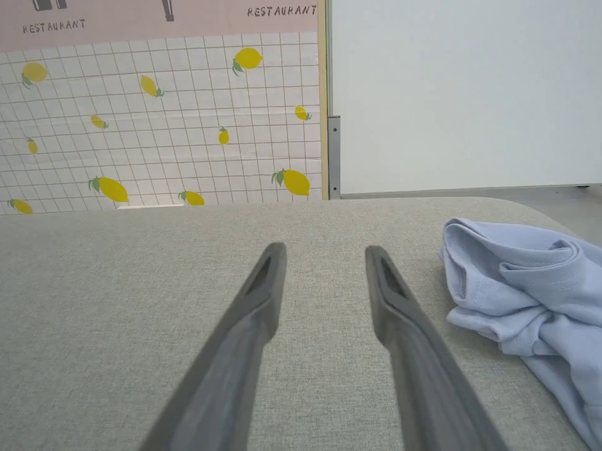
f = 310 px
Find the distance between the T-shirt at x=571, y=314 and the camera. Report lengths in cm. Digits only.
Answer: 20.8
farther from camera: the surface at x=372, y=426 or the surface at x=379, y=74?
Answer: surface at x=379, y=74
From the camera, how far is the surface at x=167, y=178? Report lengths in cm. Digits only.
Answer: 99.8
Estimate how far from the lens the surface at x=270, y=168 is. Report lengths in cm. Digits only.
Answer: 97.7
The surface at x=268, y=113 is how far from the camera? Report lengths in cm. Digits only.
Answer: 89.7
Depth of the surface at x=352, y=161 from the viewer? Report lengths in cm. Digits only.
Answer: 112.3
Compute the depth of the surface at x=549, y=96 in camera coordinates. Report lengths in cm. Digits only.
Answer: 101.1
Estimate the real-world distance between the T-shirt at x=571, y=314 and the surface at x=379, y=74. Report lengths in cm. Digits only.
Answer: 94.8
